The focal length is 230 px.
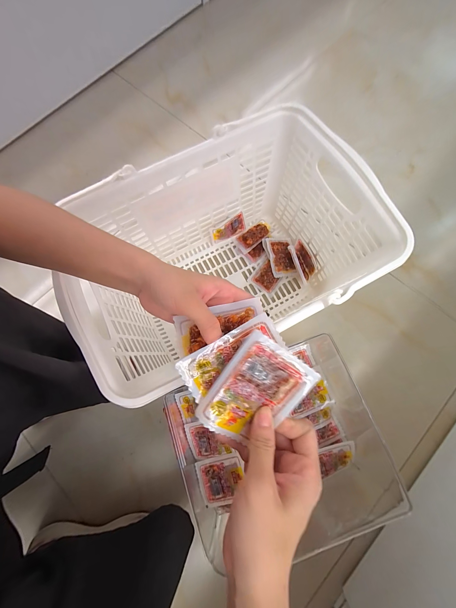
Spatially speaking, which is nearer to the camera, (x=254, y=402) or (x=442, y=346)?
(x=254, y=402)

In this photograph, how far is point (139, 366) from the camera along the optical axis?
35.2cm

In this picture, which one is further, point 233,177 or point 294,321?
point 233,177

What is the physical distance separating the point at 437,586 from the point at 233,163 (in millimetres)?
696

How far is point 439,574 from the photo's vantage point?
1.068 ft

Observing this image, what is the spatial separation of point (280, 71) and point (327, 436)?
40.98 inches

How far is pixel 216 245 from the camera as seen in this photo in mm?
552

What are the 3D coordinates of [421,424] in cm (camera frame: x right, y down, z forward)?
(37.2, 23.1, 44.9)

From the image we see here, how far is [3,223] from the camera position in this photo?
0.231 metres

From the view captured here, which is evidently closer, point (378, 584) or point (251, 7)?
point (378, 584)

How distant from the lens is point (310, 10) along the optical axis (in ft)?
2.426

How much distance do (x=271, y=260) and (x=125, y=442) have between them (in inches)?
18.73

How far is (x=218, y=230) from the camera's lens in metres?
0.506

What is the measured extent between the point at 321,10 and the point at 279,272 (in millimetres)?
906

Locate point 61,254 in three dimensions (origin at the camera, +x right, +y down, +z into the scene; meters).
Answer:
(-0.167, -0.049, 0.235)

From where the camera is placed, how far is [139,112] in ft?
2.150

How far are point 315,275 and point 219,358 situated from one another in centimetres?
37.0

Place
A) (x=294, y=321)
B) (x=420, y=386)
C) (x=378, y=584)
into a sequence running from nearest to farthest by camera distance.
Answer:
(x=294, y=321) < (x=378, y=584) < (x=420, y=386)

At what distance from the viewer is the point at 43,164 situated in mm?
666

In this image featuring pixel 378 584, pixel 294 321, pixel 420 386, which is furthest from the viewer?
pixel 420 386

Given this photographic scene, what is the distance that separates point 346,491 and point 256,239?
0.496 meters

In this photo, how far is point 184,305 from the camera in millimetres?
202

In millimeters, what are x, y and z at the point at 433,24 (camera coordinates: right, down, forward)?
(625, -848, 711)
